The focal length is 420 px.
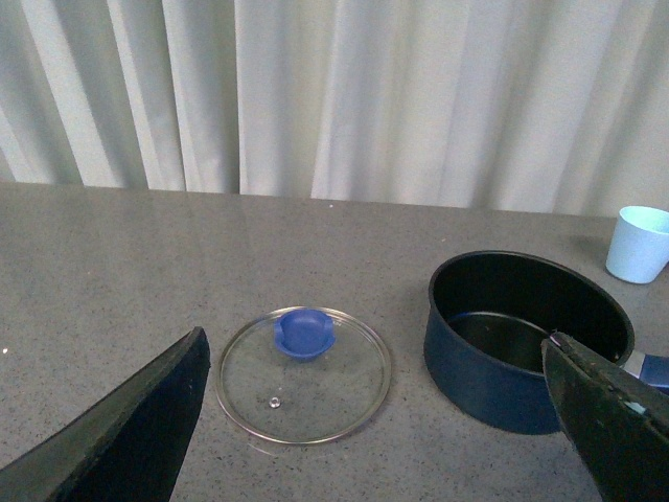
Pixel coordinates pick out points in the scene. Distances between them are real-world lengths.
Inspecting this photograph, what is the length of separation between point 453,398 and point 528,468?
0.077 meters

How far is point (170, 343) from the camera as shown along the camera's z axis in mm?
436

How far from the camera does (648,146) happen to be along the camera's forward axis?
64.9 centimetres

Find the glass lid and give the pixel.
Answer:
(305,370)

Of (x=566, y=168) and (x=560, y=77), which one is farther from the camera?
(x=566, y=168)

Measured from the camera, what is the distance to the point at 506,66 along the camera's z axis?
2.015 feet

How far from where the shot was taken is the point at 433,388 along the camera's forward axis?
0.392m

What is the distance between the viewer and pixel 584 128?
0.650 meters

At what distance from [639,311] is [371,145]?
17.65 inches

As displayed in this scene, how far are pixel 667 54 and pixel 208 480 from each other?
773mm

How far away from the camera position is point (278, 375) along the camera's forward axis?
39.9 cm

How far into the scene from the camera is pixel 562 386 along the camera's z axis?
0.302ft

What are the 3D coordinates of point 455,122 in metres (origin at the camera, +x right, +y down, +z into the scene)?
(0.192, -0.212, 0.654)

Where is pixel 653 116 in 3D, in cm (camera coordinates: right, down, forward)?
(48.3, -21.3, 62.3)

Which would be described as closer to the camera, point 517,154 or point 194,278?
point 194,278

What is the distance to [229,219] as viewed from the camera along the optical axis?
0.682 metres

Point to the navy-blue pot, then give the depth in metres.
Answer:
(528, 335), 0.448 metres

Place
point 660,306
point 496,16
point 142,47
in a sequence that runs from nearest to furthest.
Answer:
point 660,306
point 496,16
point 142,47
